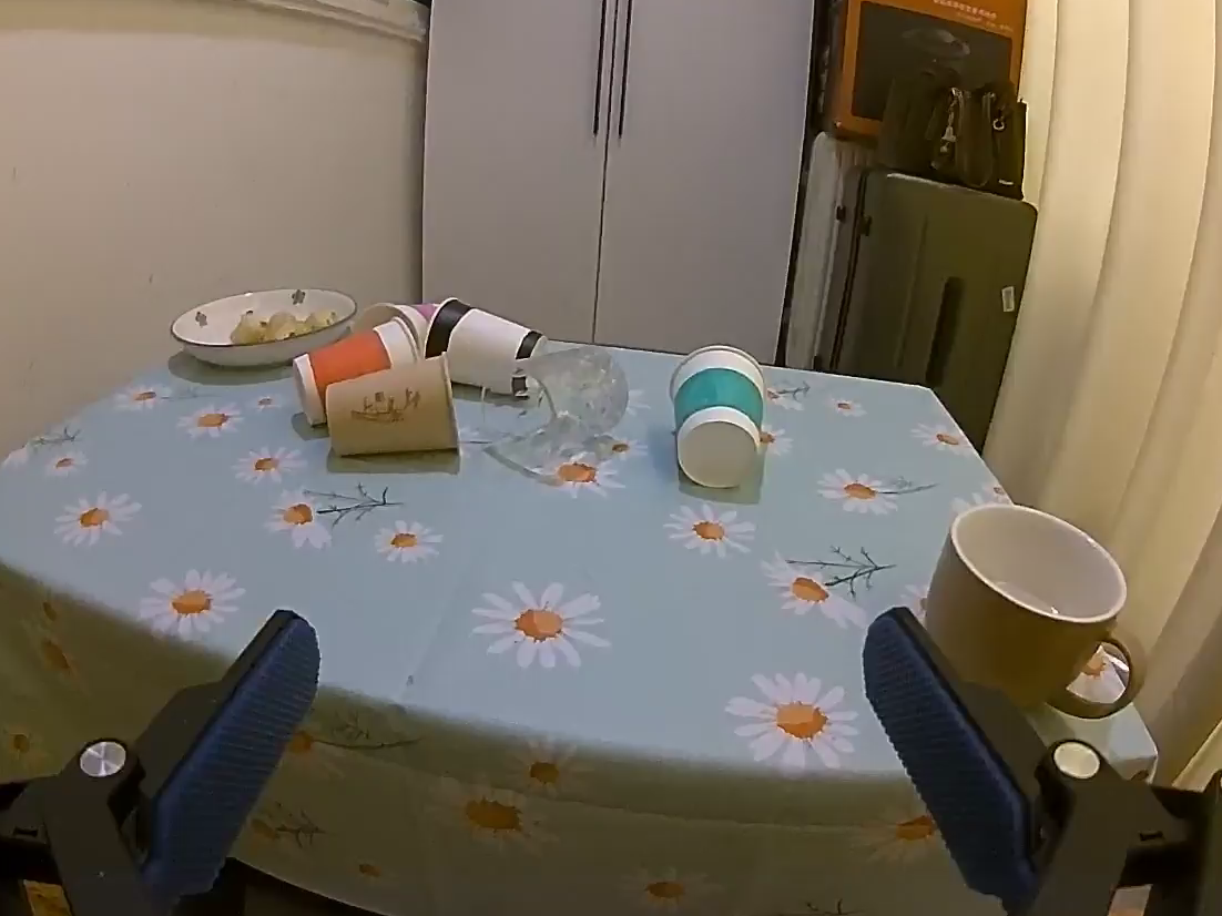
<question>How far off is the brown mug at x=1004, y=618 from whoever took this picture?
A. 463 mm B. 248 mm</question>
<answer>B. 248 mm</answer>
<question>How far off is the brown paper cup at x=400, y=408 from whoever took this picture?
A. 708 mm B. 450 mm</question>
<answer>B. 450 mm</answer>
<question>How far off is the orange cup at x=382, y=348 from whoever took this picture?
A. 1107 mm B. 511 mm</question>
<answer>B. 511 mm</answer>
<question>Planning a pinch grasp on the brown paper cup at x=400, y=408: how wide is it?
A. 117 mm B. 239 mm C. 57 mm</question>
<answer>C. 57 mm</answer>
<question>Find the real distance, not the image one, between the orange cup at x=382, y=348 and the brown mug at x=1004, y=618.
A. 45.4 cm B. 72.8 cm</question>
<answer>A. 45.4 cm</answer>
